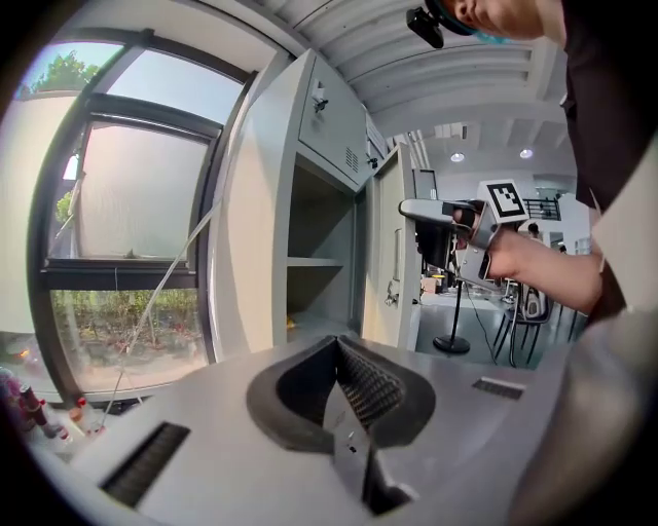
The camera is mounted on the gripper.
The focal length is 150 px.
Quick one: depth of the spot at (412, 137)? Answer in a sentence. The depth of the spot at (412, 137) is 369.2 centimetres.
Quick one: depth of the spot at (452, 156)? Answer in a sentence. The depth of the spot at (452, 156) is 417.9 centimetres.
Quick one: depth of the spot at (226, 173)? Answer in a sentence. The depth of the spot at (226, 173) is 51.1 centimetres.
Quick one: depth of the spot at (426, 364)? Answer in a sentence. The depth of the spot at (426, 364) is 6.2 centimetres.
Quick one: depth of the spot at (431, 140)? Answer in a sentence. The depth of the spot at (431, 140) is 368.4 centimetres.
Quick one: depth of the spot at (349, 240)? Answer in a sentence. The depth of the spot at (349, 240) is 50.1 centimetres.
